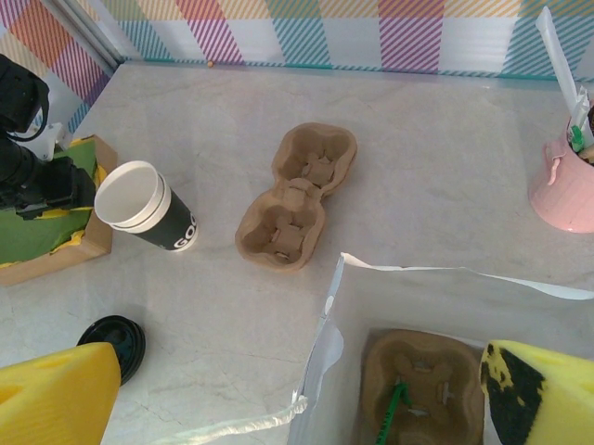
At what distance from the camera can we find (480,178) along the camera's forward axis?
0.458m

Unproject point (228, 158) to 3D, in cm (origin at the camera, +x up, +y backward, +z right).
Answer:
(10.5, -58.4, -10.2)

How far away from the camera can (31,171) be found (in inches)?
16.60

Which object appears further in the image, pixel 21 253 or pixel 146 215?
pixel 21 253

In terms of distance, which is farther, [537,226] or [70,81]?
[70,81]

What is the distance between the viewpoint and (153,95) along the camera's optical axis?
70.8 cm

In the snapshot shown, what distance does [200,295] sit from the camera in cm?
49.2

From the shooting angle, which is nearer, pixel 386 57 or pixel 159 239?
pixel 159 239

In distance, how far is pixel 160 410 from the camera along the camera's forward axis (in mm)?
440

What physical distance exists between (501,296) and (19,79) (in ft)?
1.613

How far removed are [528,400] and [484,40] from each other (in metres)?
0.551

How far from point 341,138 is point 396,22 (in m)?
0.195

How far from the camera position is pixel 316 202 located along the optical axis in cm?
45.0

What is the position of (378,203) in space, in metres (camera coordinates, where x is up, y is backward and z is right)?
(0.027, -0.480, 0.113)

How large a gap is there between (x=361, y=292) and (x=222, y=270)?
305 millimetres

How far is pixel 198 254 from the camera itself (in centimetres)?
52.2

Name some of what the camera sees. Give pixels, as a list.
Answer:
- takeout coffee cup (147, 206)

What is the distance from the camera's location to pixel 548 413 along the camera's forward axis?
6.9 centimetres
